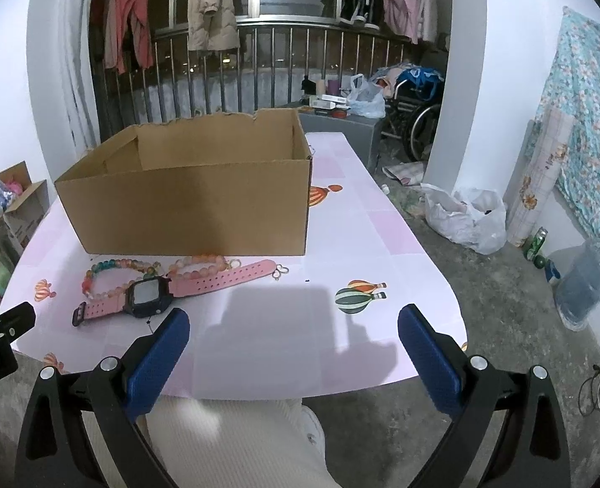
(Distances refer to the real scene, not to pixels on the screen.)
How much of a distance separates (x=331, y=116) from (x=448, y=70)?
74.4 cm

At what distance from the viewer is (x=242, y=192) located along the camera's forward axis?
0.750ft

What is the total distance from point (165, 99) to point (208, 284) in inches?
95.07

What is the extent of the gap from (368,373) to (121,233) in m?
0.30

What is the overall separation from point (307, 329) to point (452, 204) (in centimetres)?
119.9

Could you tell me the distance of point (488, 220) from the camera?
1.01 m

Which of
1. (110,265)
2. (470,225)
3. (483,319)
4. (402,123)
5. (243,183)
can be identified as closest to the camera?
(243,183)

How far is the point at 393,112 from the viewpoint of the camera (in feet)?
4.79

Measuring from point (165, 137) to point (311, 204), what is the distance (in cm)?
28.7

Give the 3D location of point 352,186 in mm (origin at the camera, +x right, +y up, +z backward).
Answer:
(89, 99, -428)

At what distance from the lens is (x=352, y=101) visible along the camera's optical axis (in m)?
1.14

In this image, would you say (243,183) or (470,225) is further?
(470,225)

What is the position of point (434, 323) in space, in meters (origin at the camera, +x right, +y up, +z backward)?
(0.132, -0.077, -0.218)

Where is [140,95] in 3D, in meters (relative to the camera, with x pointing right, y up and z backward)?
(-1.473, 1.381, -1.763)

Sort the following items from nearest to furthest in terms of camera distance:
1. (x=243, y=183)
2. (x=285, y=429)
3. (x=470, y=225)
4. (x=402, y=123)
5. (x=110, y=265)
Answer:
(x=285, y=429) < (x=243, y=183) < (x=110, y=265) < (x=470, y=225) < (x=402, y=123)

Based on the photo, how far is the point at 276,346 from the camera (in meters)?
0.20

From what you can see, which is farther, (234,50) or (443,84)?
(234,50)

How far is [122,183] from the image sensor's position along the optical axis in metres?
0.21

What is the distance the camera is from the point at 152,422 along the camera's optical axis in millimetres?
137

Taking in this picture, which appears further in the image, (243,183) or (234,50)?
(234,50)

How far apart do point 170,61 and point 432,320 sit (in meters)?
2.51

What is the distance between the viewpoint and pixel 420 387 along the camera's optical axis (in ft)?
2.06

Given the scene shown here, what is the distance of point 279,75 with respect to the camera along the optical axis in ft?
6.34
